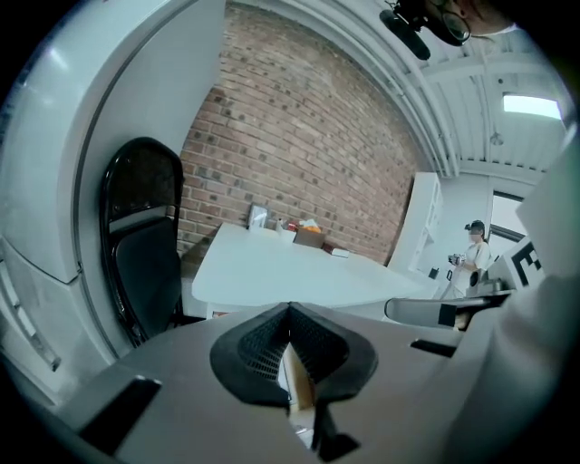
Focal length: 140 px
Query: Which of the spot at pixel (198, 127) or the spot at pixel (302, 352) is the shorter distance from the camera?
Result: The spot at pixel (302, 352)
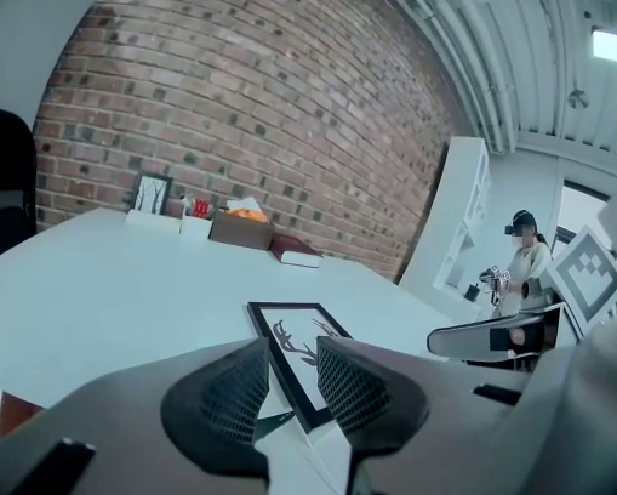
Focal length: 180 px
Query: Which of the spot at pixel (367, 112) or the spot at pixel (420, 242) is the shorter distance from the camera?
Result: The spot at pixel (367, 112)
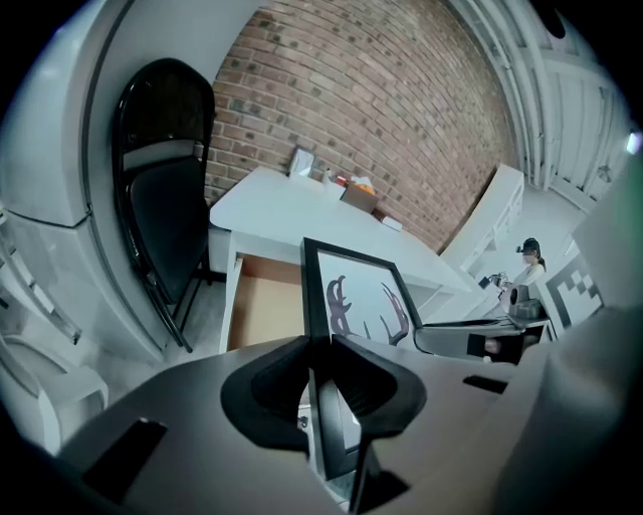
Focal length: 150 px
Query: Which of the spot at pixel (252, 197) or the spot at pixel (383, 137) is the shorter distance from the camera?
Result: The spot at pixel (252, 197)
